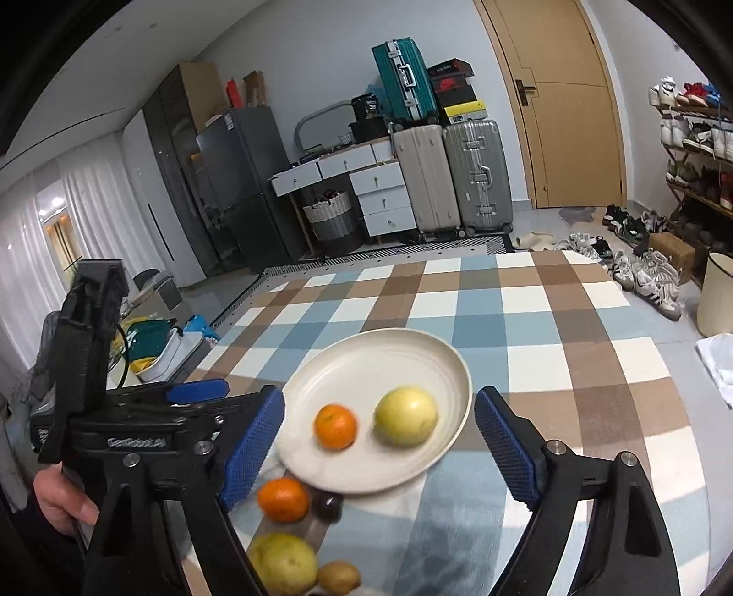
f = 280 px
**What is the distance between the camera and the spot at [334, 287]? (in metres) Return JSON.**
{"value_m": 0.54}

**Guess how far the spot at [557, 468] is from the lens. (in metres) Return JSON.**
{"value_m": 0.06}

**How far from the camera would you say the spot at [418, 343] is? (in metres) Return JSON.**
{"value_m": 0.31}

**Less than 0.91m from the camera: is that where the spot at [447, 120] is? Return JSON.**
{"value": false}

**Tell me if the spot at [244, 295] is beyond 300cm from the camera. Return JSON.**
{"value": false}

